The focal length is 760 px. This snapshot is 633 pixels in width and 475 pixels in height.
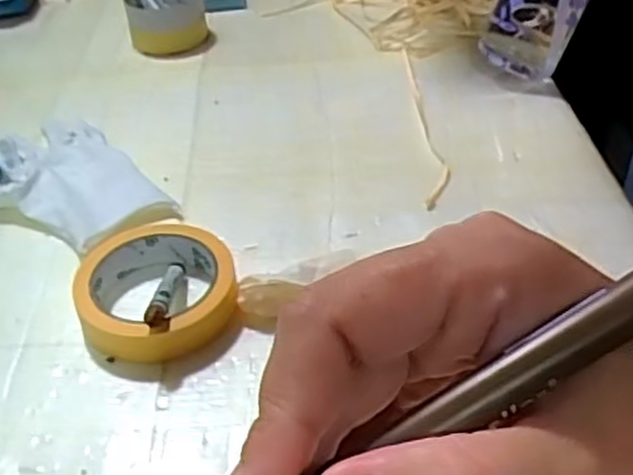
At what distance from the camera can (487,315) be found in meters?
0.15

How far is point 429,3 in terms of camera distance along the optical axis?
31.47 inches

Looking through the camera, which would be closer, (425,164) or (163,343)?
(163,343)

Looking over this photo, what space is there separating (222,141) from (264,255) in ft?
0.47

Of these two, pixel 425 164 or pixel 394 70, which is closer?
pixel 425 164

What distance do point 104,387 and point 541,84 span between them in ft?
1.51

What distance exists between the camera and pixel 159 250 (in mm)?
515

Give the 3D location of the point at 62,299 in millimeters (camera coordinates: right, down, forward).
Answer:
(-167, 41, 496)

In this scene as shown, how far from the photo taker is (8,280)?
52.3cm

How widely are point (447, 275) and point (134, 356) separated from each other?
344mm

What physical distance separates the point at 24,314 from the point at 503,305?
0.41 meters

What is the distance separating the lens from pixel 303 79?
0.71 meters

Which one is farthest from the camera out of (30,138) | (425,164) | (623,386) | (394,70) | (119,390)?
(394,70)

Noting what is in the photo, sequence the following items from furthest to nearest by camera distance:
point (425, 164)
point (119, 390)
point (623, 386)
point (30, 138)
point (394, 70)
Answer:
point (394, 70), point (30, 138), point (425, 164), point (119, 390), point (623, 386)

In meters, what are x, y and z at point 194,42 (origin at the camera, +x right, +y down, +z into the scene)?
(-0.126, -0.203, 0.782)

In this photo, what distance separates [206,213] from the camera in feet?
1.83

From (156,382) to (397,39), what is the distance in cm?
44.8

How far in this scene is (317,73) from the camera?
72.8cm

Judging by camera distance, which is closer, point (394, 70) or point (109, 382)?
point (109, 382)

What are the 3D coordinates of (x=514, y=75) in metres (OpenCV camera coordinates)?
(0.183, -0.149, 0.696)

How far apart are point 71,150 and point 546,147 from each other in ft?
1.27

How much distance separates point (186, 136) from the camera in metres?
0.63

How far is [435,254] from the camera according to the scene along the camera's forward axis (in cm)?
14.8
